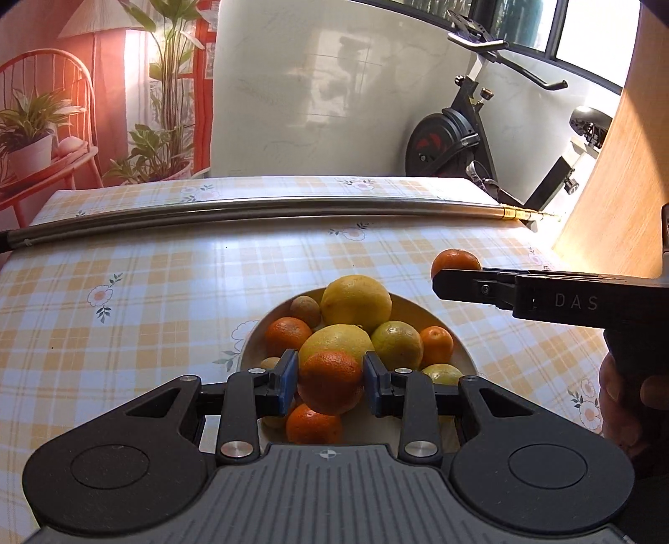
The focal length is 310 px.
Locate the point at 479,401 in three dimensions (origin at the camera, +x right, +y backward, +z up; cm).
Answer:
(4.3, -7.7, -3.4)

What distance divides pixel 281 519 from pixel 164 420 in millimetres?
42

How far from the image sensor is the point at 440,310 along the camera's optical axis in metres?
0.334

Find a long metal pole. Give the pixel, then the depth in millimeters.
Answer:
[259,209], 394 millimeters

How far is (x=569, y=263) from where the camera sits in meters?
0.503

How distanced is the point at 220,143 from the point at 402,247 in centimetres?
121.8

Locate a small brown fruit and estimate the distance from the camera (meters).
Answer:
(305, 311), 0.262 meters

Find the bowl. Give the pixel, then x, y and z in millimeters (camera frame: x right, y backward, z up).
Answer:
[251,342], at (-60, -236, -46)

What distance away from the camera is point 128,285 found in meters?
0.286

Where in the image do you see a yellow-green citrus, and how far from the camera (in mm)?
(396, 344), 229 mm

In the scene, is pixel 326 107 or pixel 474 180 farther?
pixel 326 107

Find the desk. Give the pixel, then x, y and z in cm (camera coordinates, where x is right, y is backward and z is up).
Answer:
(166, 272), at (-17.7, -30.9, 1.1)

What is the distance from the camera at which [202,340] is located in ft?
0.848

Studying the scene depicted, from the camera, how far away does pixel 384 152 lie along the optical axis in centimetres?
159.7

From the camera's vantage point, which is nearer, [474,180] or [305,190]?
[305,190]

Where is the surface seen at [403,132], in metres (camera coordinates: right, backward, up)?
(0.405, -1.533, 0.820)

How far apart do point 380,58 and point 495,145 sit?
69.3 centimetres

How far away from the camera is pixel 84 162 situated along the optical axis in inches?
25.50

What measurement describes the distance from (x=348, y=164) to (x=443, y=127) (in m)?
0.563

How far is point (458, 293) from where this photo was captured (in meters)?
0.160

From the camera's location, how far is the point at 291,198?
40.7 cm

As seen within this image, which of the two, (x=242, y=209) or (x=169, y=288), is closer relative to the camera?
(x=169, y=288)
